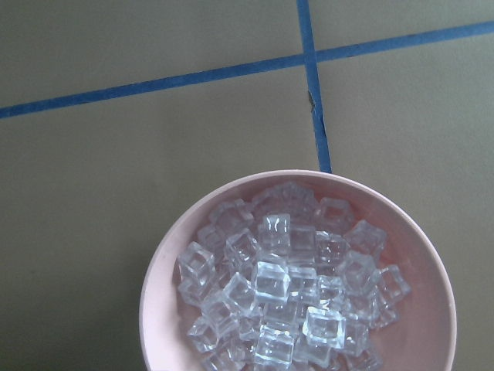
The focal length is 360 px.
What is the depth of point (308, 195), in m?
0.262
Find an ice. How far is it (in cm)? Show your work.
Position in the image: (366, 239)
Edge pixels: (350, 229), (383, 248)
Span in the image = sqrt((383 - 350)^2 + (248 - 229)^2) = 38 px
Physical span: about 2.8 cm
Distance = focal length * physical span / span in the image = 360 * 2.8 / 38 = 26.5 cm
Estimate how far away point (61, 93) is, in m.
0.339
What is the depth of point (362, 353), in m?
0.272
